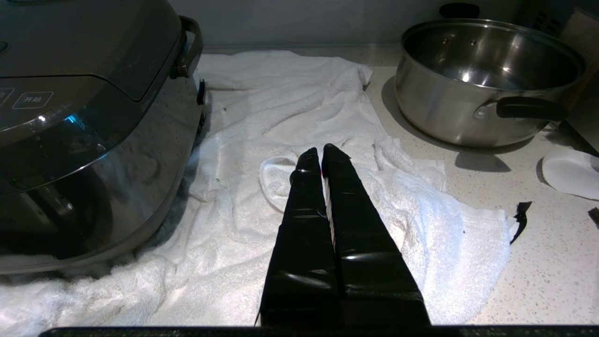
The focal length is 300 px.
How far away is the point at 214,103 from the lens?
53.5cm

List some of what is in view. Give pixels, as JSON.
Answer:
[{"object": "steel pan", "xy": [481, 79]}]

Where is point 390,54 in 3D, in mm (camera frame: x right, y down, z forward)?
(198, -255, 661)

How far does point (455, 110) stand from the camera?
427mm

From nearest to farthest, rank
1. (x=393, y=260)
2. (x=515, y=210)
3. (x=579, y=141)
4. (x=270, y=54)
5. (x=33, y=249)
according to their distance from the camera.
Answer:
(x=393, y=260)
(x=33, y=249)
(x=515, y=210)
(x=579, y=141)
(x=270, y=54)

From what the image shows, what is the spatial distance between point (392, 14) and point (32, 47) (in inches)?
23.42

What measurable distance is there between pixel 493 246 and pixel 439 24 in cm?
40.6

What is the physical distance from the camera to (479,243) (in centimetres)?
34.6

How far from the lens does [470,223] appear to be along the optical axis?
36.5cm

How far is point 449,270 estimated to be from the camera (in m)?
0.314

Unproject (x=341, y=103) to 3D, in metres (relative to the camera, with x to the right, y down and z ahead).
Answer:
(0.073, -0.118, 0.530)

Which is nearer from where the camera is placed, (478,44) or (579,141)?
(579,141)

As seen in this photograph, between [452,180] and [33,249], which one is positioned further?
[452,180]

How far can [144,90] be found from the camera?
0.274 m

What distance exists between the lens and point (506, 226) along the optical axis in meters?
0.360

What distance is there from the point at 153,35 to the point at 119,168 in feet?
0.500

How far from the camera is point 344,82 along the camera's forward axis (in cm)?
55.6
